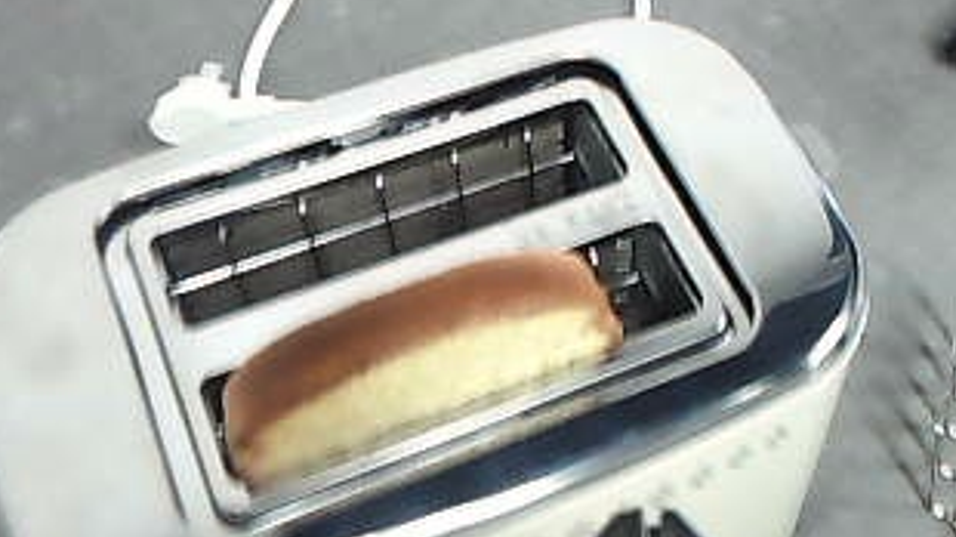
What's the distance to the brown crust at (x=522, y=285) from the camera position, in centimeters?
About 36 cm from the camera.
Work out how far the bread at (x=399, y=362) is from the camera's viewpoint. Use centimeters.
Close to 35 cm.
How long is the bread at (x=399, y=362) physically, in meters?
Around 0.10 m, longest side.
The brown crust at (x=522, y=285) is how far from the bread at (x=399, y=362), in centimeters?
roughly 4 cm
